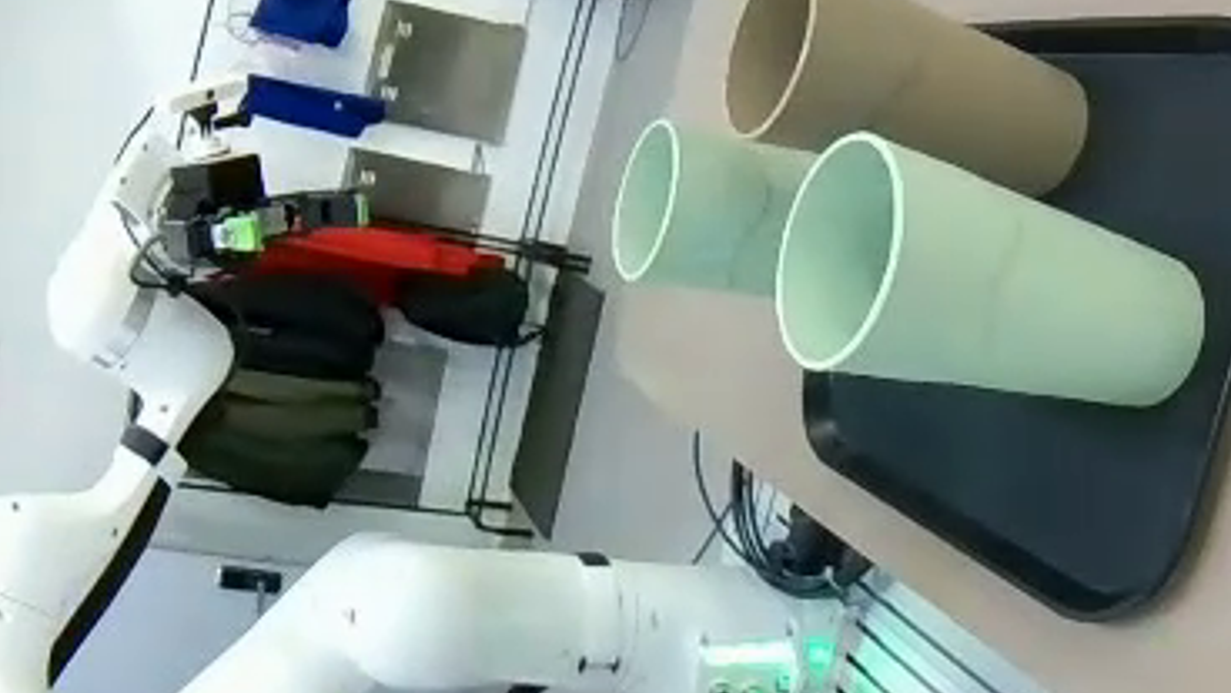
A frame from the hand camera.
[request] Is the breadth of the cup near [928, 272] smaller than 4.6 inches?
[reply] Yes
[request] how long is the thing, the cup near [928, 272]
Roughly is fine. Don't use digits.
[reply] Seven inches
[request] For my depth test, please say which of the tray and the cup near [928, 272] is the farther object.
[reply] The tray
